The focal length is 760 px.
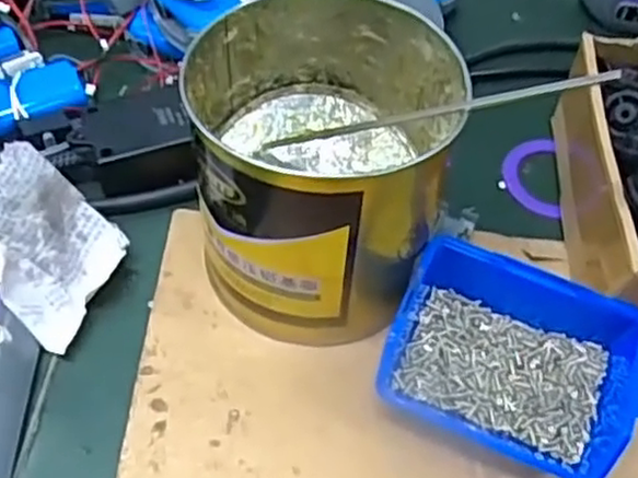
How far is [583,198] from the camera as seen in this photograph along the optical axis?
0.41 meters

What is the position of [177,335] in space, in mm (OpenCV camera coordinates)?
(-71, 49, 383)

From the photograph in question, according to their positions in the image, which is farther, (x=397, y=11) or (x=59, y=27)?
(x=59, y=27)

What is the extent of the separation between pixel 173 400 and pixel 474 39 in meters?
0.32

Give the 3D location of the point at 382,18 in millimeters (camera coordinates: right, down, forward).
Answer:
(30, -105, 363)

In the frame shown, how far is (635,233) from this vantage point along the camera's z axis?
0.35 meters

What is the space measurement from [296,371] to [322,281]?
5.7 centimetres

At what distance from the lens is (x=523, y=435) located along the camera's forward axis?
1.162 ft

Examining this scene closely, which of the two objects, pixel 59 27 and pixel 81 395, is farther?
pixel 59 27

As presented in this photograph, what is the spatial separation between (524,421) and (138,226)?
227mm

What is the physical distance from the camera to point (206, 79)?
1.160 ft

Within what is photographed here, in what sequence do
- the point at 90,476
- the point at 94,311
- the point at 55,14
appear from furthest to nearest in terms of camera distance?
the point at 55,14 → the point at 94,311 → the point at 90,476

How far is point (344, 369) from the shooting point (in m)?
0.37

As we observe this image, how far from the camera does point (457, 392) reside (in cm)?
36.2

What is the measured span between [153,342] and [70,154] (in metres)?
0.12

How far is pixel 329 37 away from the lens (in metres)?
0.38

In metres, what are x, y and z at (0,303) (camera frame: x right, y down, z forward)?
(-0.152, 0.031, 0.362)

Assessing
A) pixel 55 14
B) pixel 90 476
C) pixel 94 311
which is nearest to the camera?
pixel 90 476

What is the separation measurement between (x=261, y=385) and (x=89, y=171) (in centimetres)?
16.3

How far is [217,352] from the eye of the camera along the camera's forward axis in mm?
379

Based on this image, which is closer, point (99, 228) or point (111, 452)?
point (111, 452)

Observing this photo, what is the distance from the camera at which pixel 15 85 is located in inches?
17.50
